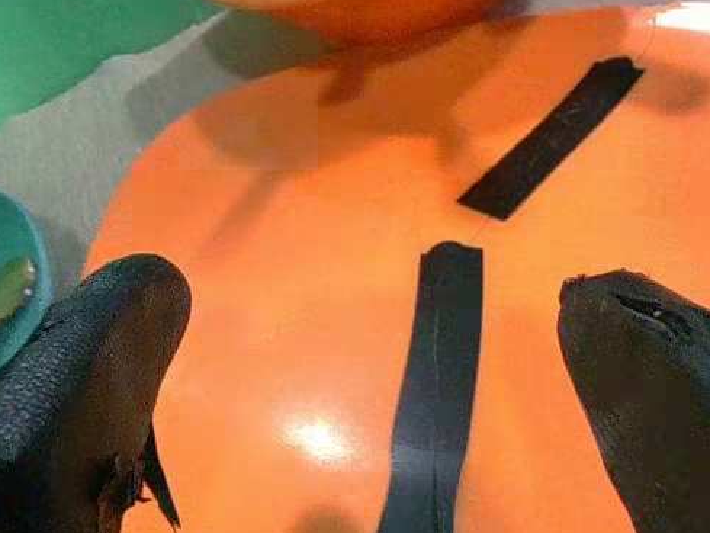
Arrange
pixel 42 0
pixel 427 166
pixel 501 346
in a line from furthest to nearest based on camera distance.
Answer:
pixel 42 0 → pixel 427 166 → pixel 501 346

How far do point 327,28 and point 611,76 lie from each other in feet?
0.336

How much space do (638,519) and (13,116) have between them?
1.199 ft

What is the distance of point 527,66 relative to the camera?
211mm

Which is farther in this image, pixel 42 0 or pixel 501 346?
pixel 42 0

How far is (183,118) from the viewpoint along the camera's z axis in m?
0.233

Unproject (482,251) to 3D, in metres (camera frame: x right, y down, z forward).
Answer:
(0.036, -0.004, 0.169)

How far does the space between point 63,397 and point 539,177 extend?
0.504 feet

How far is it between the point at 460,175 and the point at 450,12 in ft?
0.238

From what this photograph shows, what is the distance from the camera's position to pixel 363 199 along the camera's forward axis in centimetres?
19.7

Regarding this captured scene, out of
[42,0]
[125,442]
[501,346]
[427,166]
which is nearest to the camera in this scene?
[125,442]

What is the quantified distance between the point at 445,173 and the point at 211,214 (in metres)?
0.082

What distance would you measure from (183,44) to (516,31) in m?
0.200

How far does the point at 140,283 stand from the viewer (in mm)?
85

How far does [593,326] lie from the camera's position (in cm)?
9.2

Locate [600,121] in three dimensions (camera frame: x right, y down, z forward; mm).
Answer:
(77, -46, 188)

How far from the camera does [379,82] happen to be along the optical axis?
22.9cm

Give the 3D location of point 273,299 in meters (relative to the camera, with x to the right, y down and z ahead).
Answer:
(-0.025, 0.010, 0.178)

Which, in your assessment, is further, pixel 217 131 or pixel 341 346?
pixel 217 131

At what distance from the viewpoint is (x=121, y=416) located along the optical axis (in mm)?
75

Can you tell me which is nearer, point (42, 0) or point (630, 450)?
point (630, 450)

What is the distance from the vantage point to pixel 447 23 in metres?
0.231

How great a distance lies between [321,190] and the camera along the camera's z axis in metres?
0.204
